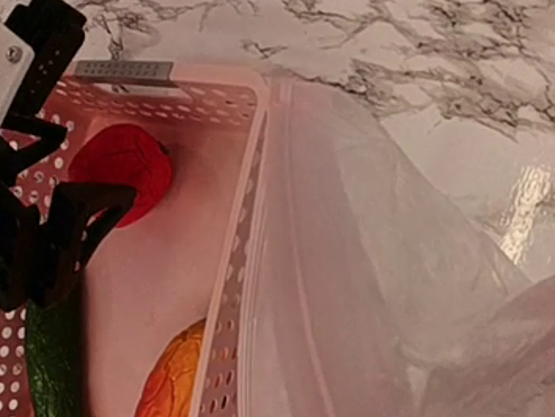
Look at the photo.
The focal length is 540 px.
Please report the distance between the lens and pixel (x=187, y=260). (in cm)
36.2 cm.
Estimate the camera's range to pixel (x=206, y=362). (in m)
0.255 m.
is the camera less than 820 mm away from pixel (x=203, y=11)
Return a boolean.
True
